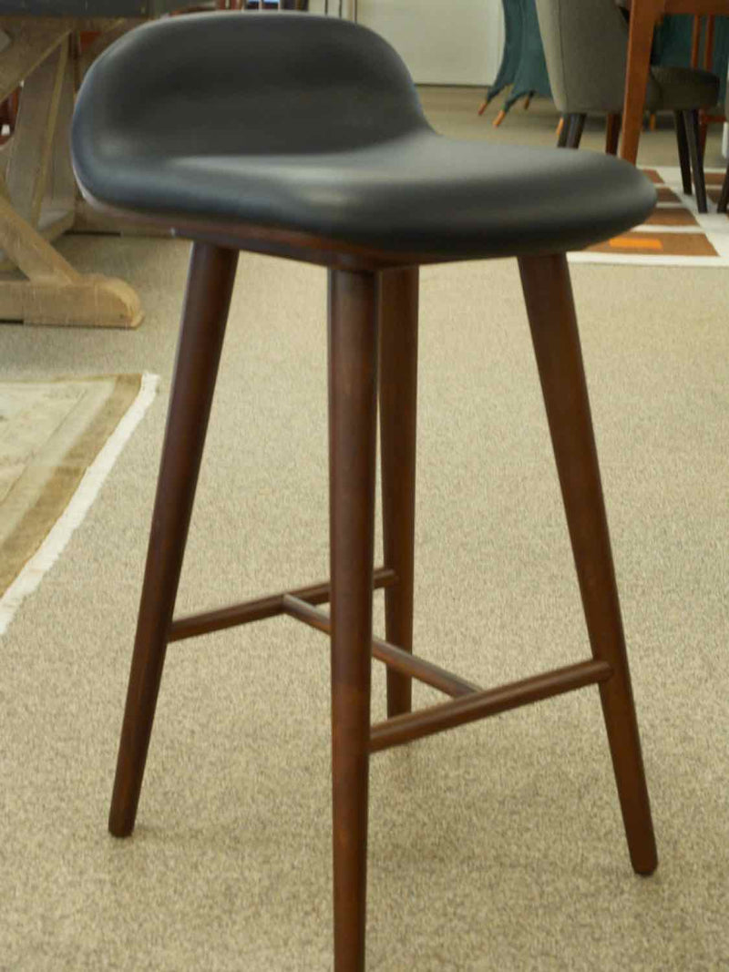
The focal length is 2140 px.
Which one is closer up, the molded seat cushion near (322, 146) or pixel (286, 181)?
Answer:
Pixel (286, 181).
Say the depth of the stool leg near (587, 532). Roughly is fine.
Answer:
2.0 meters.
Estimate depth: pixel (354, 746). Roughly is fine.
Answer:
1.8 meters.
